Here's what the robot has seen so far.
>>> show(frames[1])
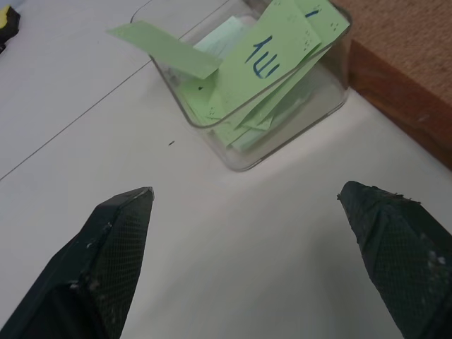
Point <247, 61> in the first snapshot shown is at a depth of 189 millimeters.
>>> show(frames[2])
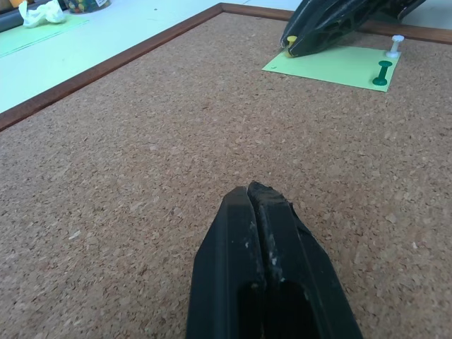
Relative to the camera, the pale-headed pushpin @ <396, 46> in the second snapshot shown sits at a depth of 172 millimeters.
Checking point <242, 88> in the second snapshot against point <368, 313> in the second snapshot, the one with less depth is point <368, 313> in the second snapshot.
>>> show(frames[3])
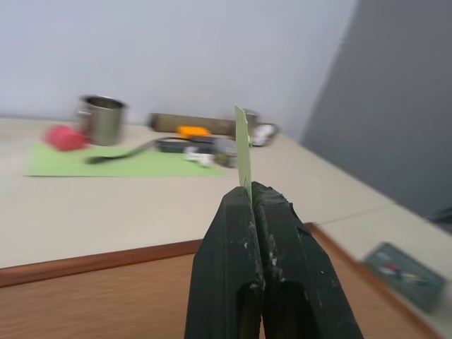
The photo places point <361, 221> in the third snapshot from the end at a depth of 87 millimeters.
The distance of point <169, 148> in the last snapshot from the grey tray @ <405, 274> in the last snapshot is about 447 millimeters.
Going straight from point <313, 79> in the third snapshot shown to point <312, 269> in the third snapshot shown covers 960 millimeters.
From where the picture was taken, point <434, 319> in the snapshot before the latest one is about 76 millimeters away.
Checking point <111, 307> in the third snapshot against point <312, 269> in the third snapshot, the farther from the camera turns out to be point <111, 307> in the third snapshot.
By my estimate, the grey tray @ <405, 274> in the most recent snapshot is 372 millimeters from the camera.
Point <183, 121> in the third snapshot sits 676 millimeters from the camera.
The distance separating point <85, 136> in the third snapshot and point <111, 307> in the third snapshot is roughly 357 millimeters.
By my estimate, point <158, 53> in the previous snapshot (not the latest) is 220 millimeters from the camera.
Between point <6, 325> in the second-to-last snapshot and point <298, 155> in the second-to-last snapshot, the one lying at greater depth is point <298, 155> in the second-to-last snapshot.
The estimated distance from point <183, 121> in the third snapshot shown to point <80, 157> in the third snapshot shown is 287 millimeters.
